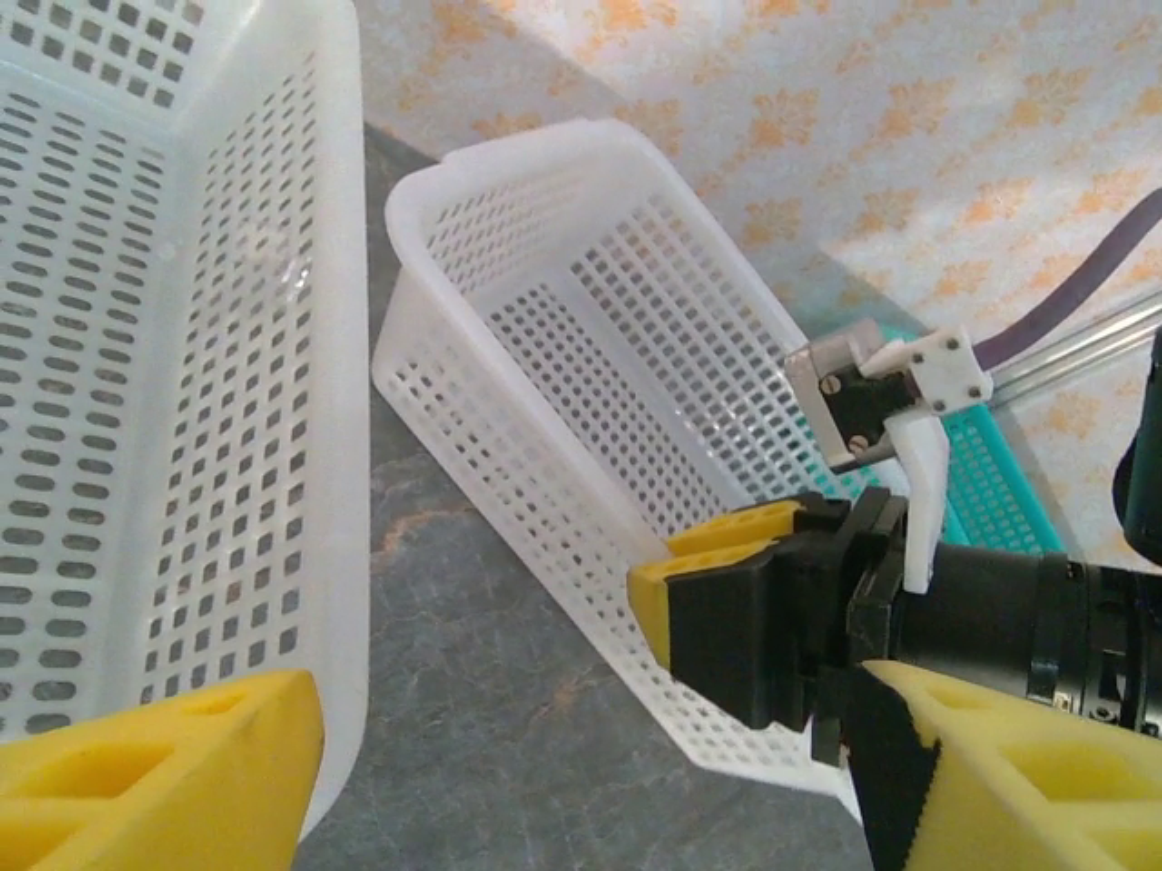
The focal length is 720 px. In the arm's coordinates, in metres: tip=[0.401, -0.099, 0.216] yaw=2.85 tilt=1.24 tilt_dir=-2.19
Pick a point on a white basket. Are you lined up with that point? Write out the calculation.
White basket: pixel (583, 343)
Going straight down, the gripper lands at: (136, 860)
Gap right in the picture ≈ 0.167 m
Gap up in the picture ≈ 0.313 m
Picture right, in the arm's axes = (cos(yaw), sin(yaw)) = (cos(2.85), sin(2.85)) = (-0.958, 0.287)
Picture up, in the arm's axes = (-sin(yaw), cos(yaw)) = (-0.287, -0.958)
Move = gap right · picture right + gap up · picture up = 0.167 · (-0.958, 0.287) + 0.313 · (-0.287, -0.958) = (-0.250, -0.252) m
New position = tip + move = (0.401, -0.099) + (-0.250, -0.252) = (0.151, -0.351) m
Distance to move = √((-0.250)² + (-0.252)²) = 0.355 m
Lined up (within 0.02 m)? 0.355 ≥ 0.02, so no
